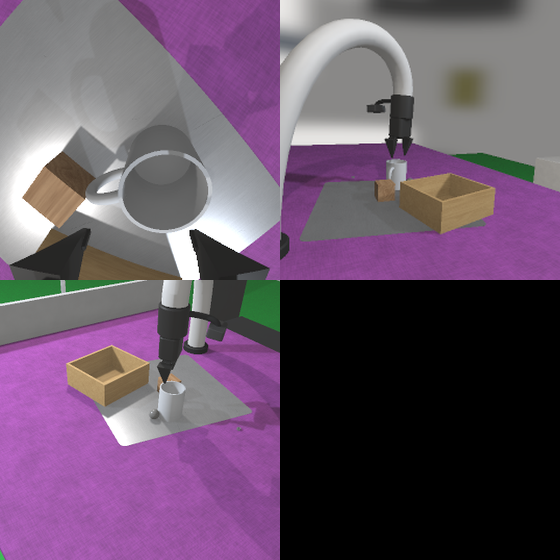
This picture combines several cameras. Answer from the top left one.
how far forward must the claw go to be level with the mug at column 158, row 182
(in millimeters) 103 mm
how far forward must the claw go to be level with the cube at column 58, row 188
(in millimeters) 63 mm
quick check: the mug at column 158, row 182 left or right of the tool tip right
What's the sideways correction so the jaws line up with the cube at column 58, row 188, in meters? 0.076 m left
